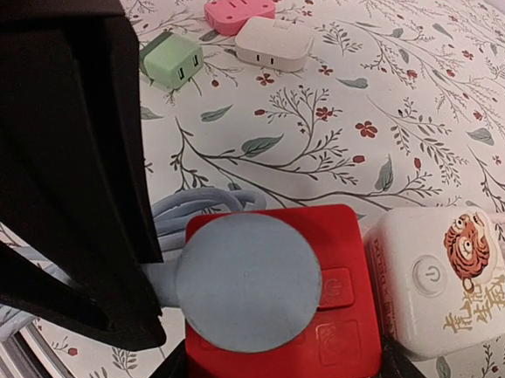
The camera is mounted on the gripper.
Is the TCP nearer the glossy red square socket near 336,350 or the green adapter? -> Nearer: the glossy red square socket
